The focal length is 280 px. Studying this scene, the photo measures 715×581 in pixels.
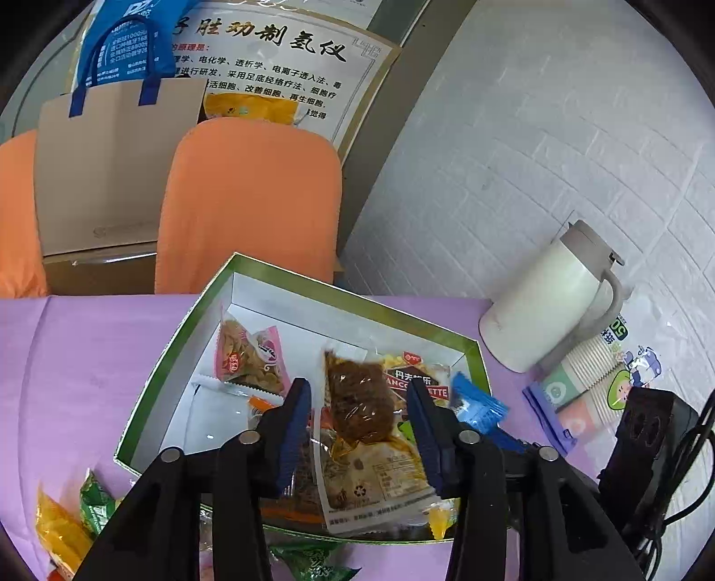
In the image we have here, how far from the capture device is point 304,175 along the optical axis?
0.481 meters

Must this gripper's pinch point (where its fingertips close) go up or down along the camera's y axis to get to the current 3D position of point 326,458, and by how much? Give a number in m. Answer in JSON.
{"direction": "down", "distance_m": 0.055}

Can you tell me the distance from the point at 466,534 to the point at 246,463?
0.060 meters

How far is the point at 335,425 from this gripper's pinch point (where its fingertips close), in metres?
0.061

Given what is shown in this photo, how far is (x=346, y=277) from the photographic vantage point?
107.7cm

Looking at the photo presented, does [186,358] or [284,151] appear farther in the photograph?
[284,151]

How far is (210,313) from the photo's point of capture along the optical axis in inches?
8.83

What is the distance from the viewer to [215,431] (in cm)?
16.6

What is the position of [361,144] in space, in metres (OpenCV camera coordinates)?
(0.009, -0.549, 0.772)

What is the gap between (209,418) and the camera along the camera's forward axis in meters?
0.171

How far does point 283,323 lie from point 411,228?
574mm

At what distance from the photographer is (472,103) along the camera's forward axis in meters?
0.509

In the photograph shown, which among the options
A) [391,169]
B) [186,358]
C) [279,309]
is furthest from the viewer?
[391,169]

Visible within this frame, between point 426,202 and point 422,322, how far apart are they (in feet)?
1.744

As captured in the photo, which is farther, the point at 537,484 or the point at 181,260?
the point at 181,260

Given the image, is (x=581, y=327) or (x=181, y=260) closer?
(x=581, y=327)

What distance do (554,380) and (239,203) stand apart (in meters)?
0.616

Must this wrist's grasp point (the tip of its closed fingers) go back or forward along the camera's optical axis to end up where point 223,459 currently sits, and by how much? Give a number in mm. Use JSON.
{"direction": "back", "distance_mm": 65}

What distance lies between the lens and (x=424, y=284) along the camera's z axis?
0.716 m

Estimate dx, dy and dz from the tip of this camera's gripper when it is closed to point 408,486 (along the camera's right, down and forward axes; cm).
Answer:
(3.1, 7.1, 1.3)

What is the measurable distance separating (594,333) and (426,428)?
395mm

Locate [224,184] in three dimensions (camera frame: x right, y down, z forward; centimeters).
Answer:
(-24.1, -23.2, 41.1)

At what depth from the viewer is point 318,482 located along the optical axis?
5.54 inches

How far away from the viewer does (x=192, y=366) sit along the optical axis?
0.207m

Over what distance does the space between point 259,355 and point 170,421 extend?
0.098m

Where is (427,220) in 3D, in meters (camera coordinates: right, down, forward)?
(0.184, -0.251, 0.694)

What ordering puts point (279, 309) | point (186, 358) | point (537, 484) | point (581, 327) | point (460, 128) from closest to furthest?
point (537, 484) → point (186, 358) → point (279, 309) → point (581, 327) → point (460, 128)
